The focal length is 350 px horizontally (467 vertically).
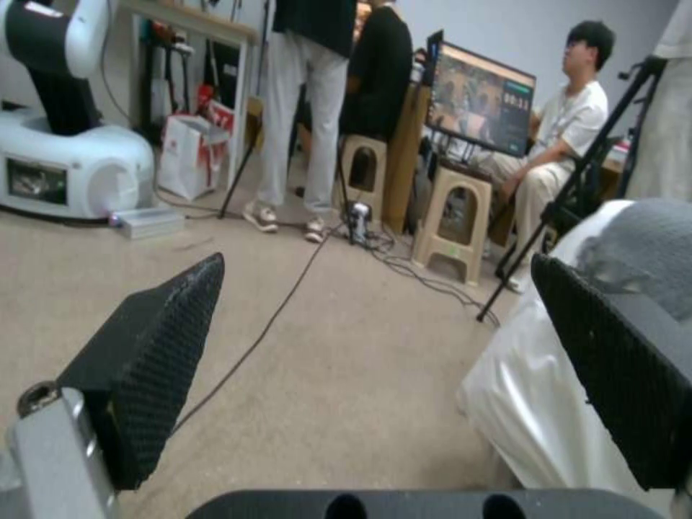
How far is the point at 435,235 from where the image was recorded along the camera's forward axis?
166.7 cm

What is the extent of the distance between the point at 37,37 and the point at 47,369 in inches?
31.03

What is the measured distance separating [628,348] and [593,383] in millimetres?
16

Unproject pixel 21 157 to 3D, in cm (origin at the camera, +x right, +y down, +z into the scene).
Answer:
(-98.5, -22.1, 103.8)

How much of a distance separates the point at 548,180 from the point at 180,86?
2.12 metres

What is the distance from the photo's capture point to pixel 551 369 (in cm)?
49.8

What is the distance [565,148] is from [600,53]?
44.8 cm

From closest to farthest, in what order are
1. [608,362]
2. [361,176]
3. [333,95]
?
[608,362], [333,95], [361,176]

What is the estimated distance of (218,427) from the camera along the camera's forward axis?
65.2 centimetres

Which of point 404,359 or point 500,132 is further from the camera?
point 500,132

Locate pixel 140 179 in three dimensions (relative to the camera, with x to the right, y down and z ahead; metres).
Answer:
(-0.747, -0.206, 1.241)

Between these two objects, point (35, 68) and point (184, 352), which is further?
point (35, 68)

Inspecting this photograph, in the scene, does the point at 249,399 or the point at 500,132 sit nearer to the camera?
the point at 249,399

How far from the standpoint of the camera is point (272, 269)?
124.5 cm

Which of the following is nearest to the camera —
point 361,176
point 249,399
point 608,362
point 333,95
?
point 608,362

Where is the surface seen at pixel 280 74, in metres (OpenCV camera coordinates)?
(-0.279, -0.549, 1.408)

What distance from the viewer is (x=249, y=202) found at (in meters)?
1.75

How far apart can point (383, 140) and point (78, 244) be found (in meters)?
1.45

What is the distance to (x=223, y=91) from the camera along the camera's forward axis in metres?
2.47

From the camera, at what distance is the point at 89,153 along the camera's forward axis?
3.611 ft

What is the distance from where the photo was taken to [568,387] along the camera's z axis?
474 millimetres

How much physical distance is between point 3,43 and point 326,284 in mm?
1087

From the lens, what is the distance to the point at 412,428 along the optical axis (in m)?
0.81
